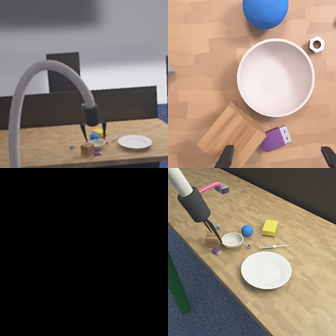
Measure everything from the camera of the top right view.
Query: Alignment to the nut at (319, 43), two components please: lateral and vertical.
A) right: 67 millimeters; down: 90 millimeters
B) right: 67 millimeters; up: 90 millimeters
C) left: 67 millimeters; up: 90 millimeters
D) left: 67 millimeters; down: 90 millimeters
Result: B)
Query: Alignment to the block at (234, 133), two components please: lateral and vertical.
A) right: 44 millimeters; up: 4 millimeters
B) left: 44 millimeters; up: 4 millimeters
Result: B)
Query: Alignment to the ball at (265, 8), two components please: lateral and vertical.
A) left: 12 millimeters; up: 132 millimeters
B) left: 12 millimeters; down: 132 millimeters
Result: A)
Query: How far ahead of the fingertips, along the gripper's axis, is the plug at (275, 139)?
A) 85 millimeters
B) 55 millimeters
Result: B)
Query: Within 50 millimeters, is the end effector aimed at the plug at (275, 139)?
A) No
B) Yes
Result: B)
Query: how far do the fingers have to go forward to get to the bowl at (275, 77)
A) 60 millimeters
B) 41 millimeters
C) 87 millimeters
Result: C)
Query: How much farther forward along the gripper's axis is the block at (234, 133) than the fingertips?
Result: 17 millimeters
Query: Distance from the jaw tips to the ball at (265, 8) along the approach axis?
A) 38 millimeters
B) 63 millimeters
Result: B)
